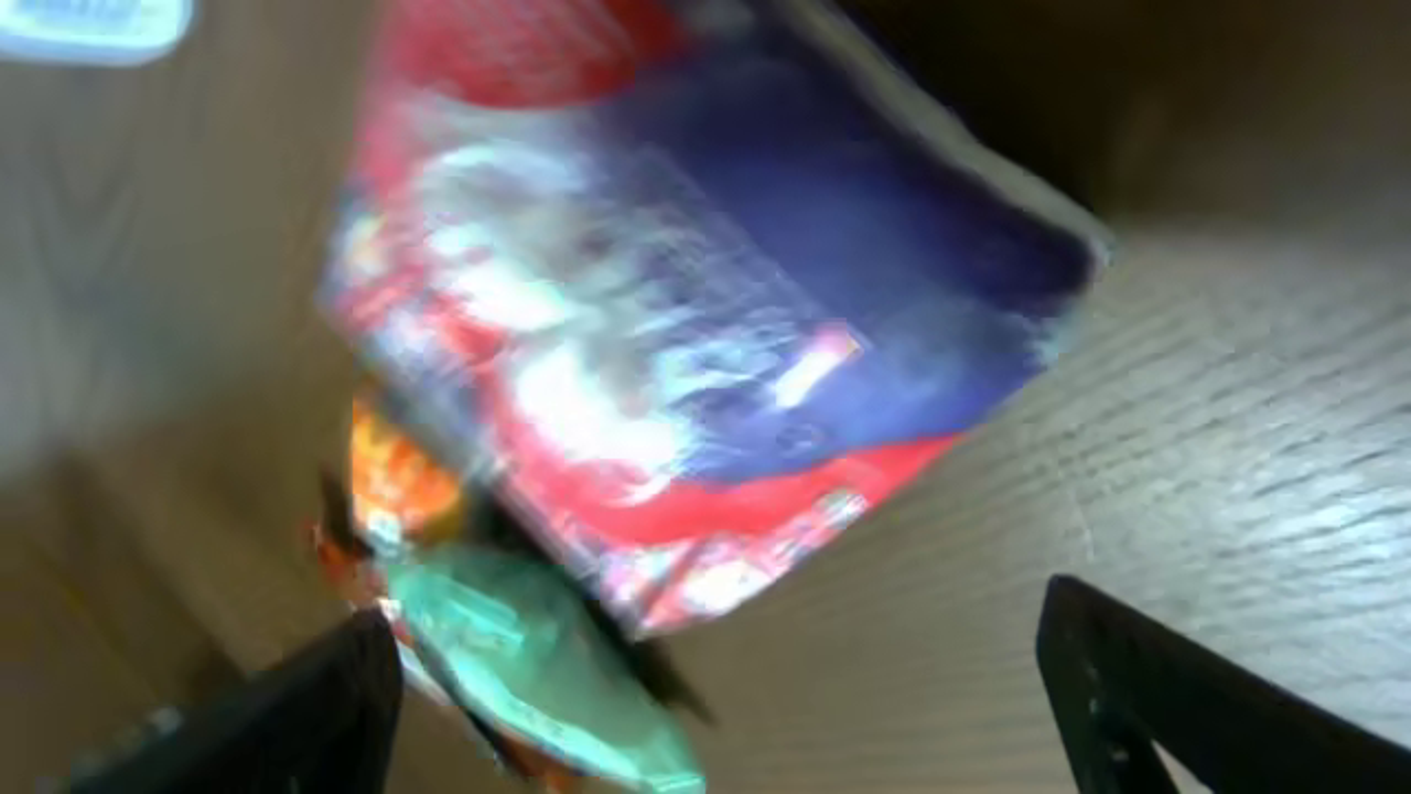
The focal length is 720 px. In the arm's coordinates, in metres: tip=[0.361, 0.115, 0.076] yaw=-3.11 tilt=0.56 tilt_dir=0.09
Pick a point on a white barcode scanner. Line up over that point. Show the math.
White barcode scanner: pixel (67, 43)
Going straight down, the gripper lands at: (821, 509)
Error right in the picture ~ -0.271 m
Error up in the picture ~ 0.073 m
Picture right, in the arm's axes = (cos(yaw), sin(yaw)) = (cos(-3.11), sin(-3.11)) = (-1.000, -0.032)
Picture up, in the arm's axes = (-sin(yaw), cos(yaw)) = (0.032, -1.000)
Move = error right * picture right + error up * picture up = -0.271 * (-1.000, -0.032) + 0.073 * (0.032, -1.000) = (0.273, -0.064) m
Goal = tip + move = (0.361, 0.115) + (0.273, -0.064) = (0.634, 0.051) m
Distance to move = sqrt(0.273**2 + (-0.064)**2) = 0.280 m
Lined up to begin with (within 0.02 m)? 0.280 >= 0.02, so no
